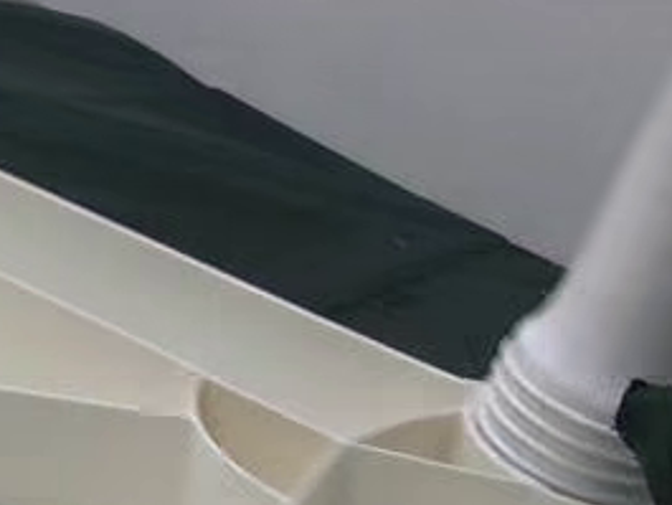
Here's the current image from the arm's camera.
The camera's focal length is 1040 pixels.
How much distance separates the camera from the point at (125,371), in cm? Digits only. 26.1
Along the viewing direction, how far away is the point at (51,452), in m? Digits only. 0.220
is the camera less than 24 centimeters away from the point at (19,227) Nope.
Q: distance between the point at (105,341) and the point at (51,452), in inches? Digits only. 1.9
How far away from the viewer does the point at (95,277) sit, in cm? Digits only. 30.1
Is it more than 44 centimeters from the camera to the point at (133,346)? Nope.
